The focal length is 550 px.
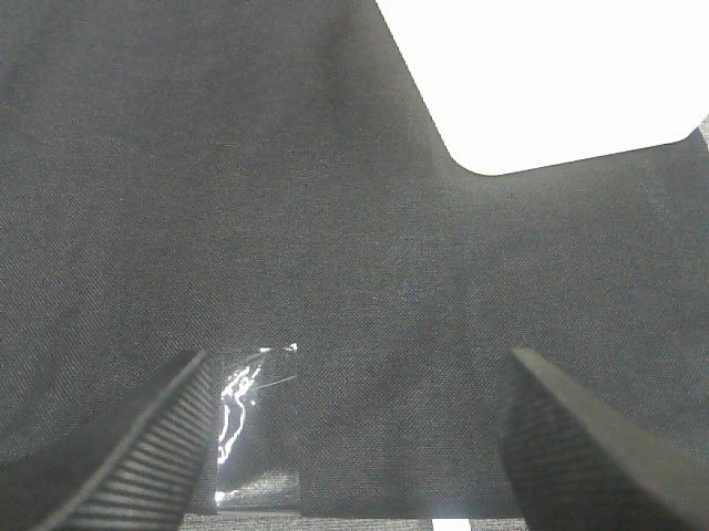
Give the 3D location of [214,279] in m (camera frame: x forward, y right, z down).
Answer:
(0.380, -0.096, 0.023)

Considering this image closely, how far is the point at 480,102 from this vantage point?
379 millimetres

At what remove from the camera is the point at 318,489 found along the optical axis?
1.027 ft

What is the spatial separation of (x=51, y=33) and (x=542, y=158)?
0.450m

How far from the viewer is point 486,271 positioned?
15.44 inches

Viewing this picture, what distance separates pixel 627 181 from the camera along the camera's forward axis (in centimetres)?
44.3

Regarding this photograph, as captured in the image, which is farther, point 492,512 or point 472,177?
point 472,177

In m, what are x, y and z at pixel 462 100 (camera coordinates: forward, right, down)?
(0.393, 0.076, -0.104)

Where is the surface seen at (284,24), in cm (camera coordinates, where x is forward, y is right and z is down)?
(53.3, -6.8, -21.2)

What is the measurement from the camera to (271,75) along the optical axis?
1.618 feet

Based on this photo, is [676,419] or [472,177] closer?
[676,419]

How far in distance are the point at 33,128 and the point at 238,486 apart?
1.073 ft

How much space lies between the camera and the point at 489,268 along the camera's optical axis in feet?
1.292

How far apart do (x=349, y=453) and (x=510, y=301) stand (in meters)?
0.148

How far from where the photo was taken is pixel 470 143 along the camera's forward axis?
16.41 inches

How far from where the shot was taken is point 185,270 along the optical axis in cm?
38.3

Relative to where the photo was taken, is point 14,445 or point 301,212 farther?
point 301,212

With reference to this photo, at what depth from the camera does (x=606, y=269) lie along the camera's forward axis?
39.7cm

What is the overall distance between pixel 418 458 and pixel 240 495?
102 millimetres

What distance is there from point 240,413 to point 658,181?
14.23 inches

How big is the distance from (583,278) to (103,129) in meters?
0.386
